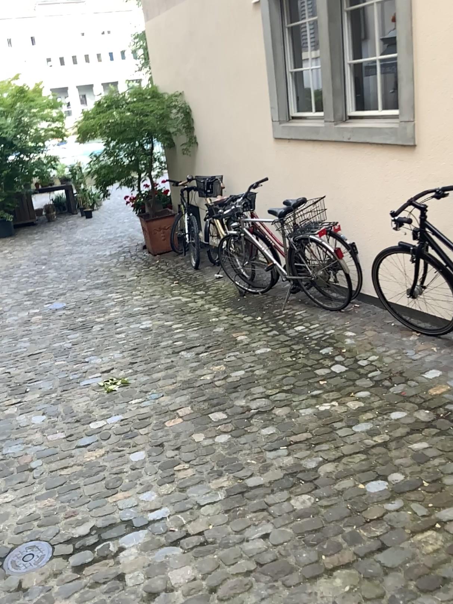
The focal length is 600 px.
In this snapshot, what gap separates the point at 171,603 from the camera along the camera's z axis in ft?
6.91

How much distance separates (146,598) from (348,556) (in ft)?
2.40

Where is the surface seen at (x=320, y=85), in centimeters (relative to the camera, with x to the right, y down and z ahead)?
(78, -180, 487)

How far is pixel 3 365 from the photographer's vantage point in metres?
4.75

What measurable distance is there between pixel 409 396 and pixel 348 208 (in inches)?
78.0

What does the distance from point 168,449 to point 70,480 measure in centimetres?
51

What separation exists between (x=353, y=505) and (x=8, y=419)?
7.61 feet

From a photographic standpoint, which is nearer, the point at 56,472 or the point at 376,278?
the point at 56,472

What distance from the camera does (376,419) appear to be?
316 cm

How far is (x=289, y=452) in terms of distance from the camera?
2.95 meters

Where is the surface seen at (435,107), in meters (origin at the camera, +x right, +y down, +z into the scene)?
(1.31, -1.22, 3.69)

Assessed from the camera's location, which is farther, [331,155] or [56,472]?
[331,155]

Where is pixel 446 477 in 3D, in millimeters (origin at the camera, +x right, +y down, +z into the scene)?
(933, 744, 2559)

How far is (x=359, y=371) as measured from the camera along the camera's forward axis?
3797mm

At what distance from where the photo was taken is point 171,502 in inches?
105

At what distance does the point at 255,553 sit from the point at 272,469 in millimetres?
575

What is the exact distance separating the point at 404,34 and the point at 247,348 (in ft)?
7.87

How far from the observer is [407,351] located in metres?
3.96

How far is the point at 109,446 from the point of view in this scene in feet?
10.7

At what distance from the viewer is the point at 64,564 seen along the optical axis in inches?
93.1
